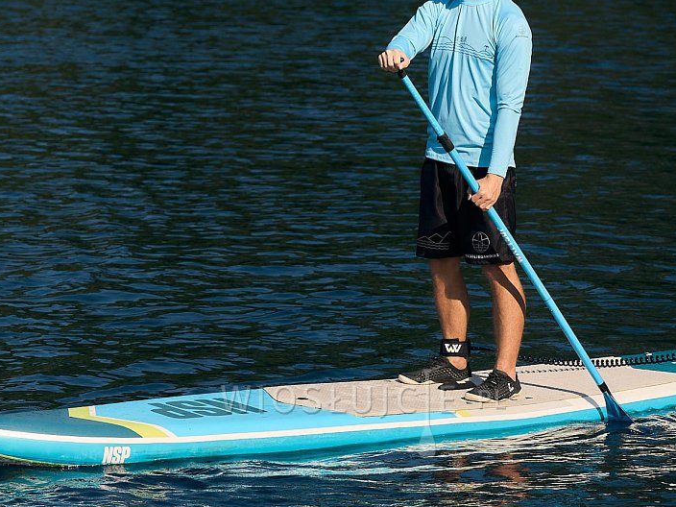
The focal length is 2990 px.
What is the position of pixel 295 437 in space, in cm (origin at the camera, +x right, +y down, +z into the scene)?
(-29, 125, 2036)

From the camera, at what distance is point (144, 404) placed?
20.8m

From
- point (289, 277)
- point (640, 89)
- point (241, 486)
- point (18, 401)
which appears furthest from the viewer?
point (640, 89)

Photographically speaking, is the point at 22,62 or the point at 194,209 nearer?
the point at 194,209

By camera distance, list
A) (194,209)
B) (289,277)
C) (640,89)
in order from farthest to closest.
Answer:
(640,89)
(194,209)
(289,277)

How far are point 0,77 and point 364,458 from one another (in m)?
35.5

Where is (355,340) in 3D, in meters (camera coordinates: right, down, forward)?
(0.15, 0.76, 26.02)

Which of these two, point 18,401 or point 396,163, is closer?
point 18,401

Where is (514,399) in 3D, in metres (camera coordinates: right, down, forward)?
(1.28, 1.07, 21.75)

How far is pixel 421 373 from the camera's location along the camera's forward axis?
2229 centimetres

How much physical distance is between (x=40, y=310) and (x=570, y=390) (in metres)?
7.17

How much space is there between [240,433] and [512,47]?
3174mm

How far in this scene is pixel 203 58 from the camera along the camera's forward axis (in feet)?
198

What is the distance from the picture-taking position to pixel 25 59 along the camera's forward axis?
194 feet

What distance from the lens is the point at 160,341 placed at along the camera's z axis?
2592 cm

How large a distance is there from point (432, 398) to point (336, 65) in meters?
37.3

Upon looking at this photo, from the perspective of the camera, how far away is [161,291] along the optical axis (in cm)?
2919

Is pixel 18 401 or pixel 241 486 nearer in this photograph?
pixel 241 486

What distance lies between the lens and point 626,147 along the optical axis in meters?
43.3

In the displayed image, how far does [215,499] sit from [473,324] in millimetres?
8948

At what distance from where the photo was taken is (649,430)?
21574mm

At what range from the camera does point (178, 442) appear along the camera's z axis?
1988 centimetres

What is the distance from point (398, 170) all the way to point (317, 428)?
67.6 feet
